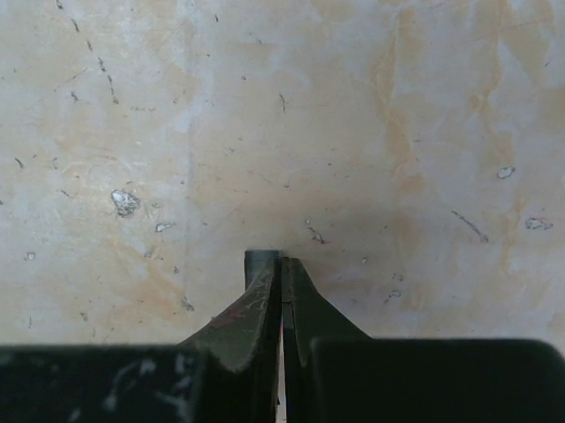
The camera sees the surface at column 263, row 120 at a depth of 5.3 in.
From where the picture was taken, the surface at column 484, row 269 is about 6.1 in away.
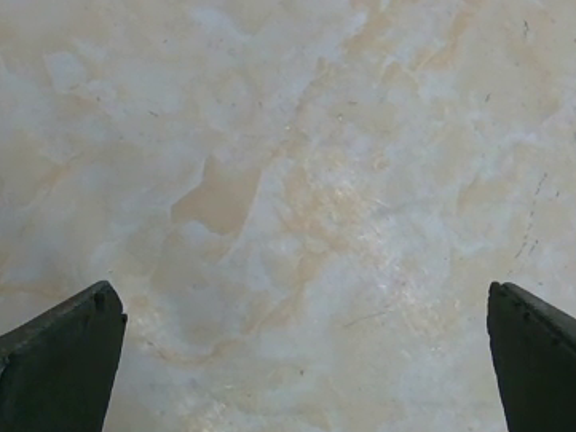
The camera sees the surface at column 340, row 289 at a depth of 10.9 in.
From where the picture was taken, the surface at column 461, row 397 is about 11.5 in away.
